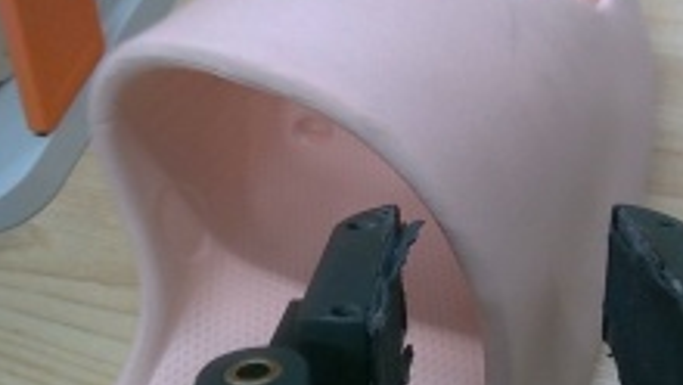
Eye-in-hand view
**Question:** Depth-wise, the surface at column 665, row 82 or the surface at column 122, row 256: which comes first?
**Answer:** the surface at column 665, row 82

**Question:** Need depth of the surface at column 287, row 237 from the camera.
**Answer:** approximately 184 mm

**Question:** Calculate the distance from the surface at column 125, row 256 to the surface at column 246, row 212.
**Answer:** approximately 47 mm

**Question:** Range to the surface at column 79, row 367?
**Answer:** approximately 193 mm

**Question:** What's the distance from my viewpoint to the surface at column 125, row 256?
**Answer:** approximately 210 mm

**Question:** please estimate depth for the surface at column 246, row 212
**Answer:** approximately 185 mm

